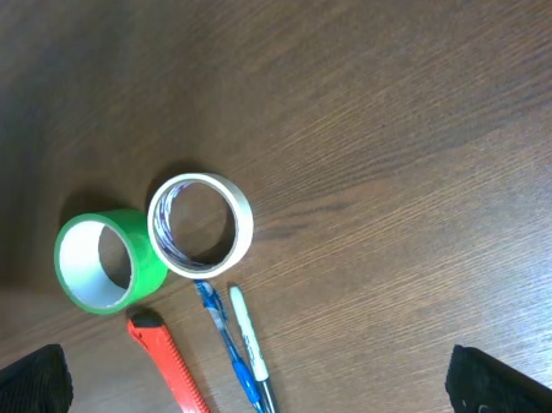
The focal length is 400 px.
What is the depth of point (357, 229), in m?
0.320
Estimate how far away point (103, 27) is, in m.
0.370
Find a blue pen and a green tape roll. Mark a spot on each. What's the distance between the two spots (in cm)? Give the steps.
Blue pen: at (212, 304), depth ~ 36.2 cm
Green tape roll: at (90, 287), depth ~ 37.6 cm
Gap in the image plane ~ 11.9 cm
Depth gap = 37.6 - 36.2 = 1.4 cm
Straight-line distance = sqrt(gap in the image plane**2 + depth gap**2) = sqrt(11.9**2 + 1.4**2) = 12.0 cm
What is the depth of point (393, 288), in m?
0.317
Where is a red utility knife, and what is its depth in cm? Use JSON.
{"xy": [147, 330], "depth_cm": 37.8}
